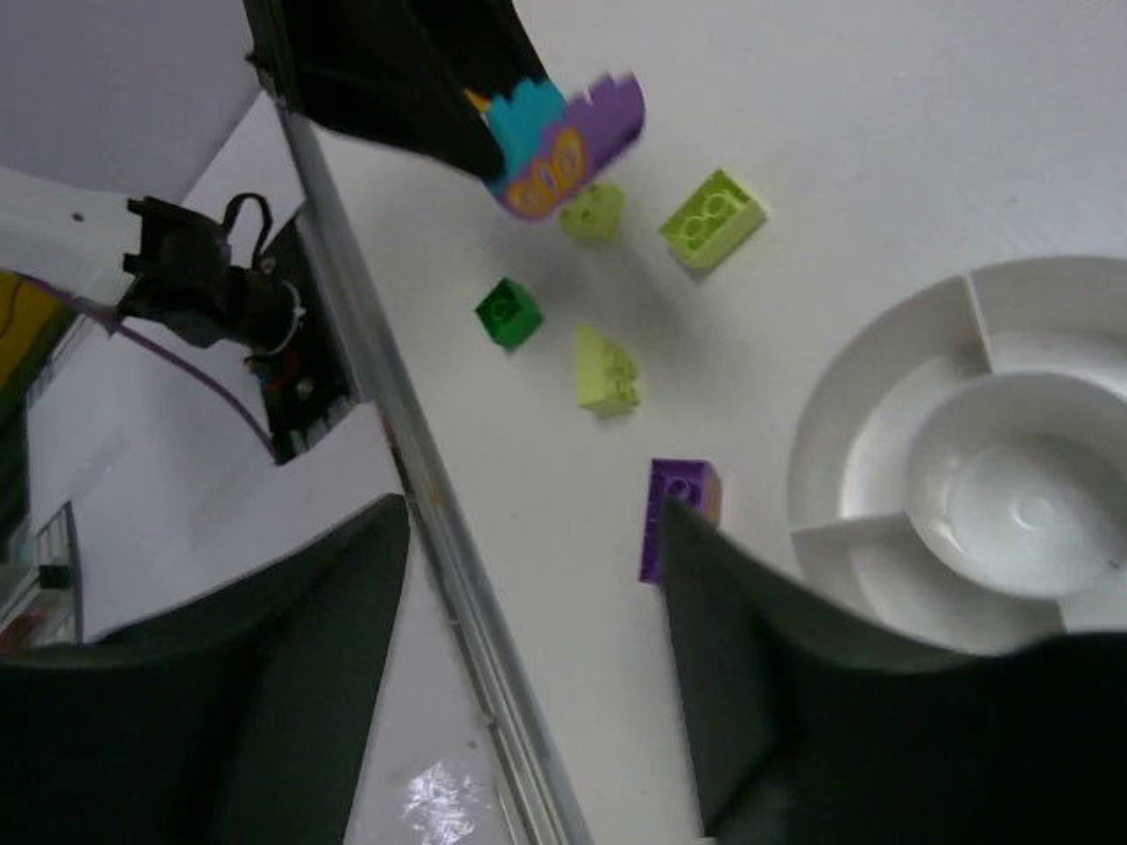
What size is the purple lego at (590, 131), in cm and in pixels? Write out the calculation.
Physical span ≈ 6.3 cm
Endpoints: (511, 211), (637, 85)
Apparent span = √((637 - 511)² + (211 - 85)²) = 178 px
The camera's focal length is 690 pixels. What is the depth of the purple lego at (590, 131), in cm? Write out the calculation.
Depth = focal length · physical span / apparent span = 690 · 6.3 / 178 = 24.4 cm
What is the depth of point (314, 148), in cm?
65.8
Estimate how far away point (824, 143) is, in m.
0.36
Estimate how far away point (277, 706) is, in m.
0.08
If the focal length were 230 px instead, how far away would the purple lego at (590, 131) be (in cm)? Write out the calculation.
Depth = focal length · physical span / apparent span = 230 · 6.3 / 178 = 8.1 cm
